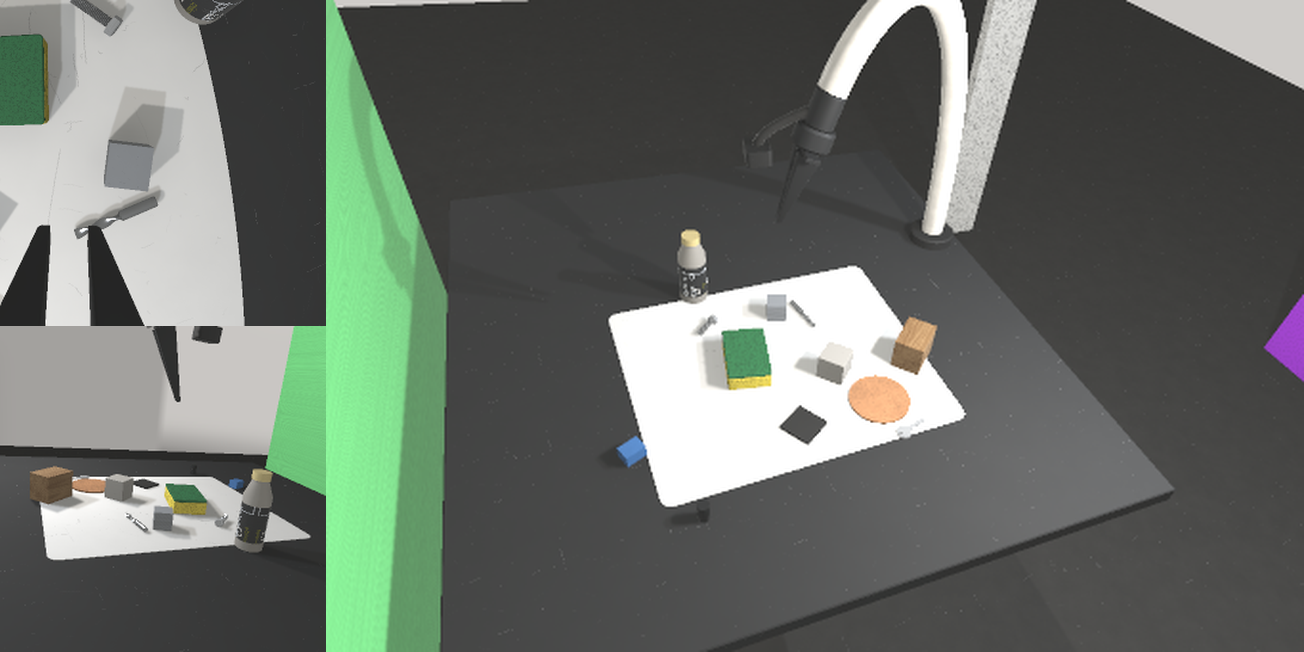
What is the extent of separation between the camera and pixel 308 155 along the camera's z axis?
347mm

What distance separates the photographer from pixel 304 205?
0.353m

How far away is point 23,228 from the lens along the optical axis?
308 mm

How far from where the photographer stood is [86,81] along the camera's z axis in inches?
11.88

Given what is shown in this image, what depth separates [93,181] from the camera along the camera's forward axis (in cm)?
31.4

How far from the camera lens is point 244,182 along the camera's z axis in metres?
0.338

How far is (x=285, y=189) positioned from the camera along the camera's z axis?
1.138 feet

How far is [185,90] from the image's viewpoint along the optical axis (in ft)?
1.041
